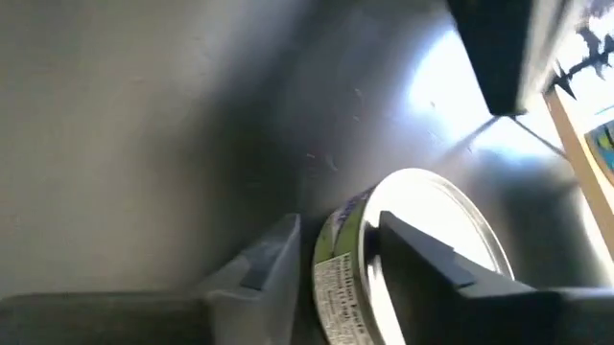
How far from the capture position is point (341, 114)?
16.8cm

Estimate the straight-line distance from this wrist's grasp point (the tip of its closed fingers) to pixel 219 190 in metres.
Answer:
0.046

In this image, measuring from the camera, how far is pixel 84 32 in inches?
4.32

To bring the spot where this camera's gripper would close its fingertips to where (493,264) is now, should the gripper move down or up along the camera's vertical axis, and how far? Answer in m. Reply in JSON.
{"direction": "down", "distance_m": 0.024}

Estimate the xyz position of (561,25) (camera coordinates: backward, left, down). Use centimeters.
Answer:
(-9.3, -7.5, -4.5)

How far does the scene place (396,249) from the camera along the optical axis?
84 millimetres

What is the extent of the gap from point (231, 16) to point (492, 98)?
0.408 feet

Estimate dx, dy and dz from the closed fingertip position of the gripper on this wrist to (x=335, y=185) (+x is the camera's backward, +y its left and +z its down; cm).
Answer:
(-3.5, 0.0, -1.3)

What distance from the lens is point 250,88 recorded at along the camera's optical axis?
0.141 meters

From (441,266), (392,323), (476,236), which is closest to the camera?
(441,266)

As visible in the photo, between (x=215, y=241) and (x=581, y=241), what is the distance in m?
0.327

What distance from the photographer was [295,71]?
0.534 feet

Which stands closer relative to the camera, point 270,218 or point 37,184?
point 37,184

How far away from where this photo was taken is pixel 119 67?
0.365 ft

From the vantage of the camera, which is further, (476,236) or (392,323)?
(476,236)

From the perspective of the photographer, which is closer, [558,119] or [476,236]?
[476,236]

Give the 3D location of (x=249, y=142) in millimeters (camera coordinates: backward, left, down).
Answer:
(-128, 26, -13)

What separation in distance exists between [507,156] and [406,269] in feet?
0.791

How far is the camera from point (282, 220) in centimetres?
9.8

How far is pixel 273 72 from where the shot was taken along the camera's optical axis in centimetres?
15.4

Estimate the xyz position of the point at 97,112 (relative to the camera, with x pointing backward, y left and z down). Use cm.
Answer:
(-10.0, 7.0, -2.0)

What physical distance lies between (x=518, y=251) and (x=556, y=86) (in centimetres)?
17.7

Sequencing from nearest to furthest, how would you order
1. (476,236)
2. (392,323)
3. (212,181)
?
(392,323)
(212,181)
(476,236)

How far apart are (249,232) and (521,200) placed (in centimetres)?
23.3

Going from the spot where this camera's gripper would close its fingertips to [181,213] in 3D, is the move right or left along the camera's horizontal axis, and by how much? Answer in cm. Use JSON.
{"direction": "left", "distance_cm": 5.3}

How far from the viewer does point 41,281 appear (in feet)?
0.252
